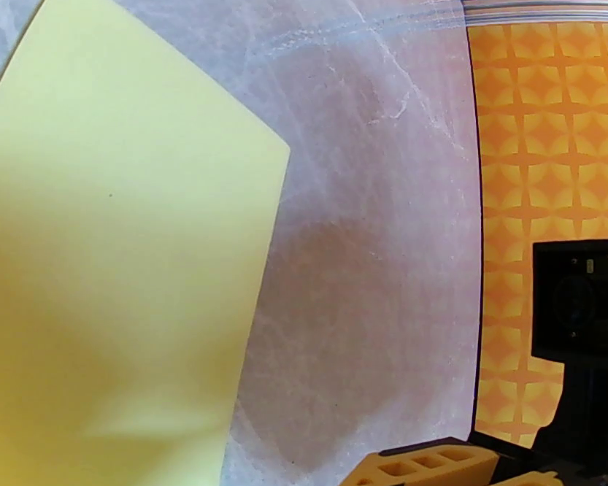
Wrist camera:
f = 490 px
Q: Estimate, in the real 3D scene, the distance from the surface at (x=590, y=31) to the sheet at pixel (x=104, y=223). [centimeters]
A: Just about 73.8 centimeters.
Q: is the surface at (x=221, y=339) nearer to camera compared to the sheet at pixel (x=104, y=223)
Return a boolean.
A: false
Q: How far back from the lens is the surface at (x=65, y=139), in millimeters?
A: Roughly 96 millimeters from the viewpoint.
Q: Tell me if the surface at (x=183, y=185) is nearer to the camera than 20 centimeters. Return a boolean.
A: true
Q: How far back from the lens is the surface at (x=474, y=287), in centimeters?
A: I'd estimate 52.3 centimeters.
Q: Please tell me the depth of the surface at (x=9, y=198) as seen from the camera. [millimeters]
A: That's 84 millimeters.
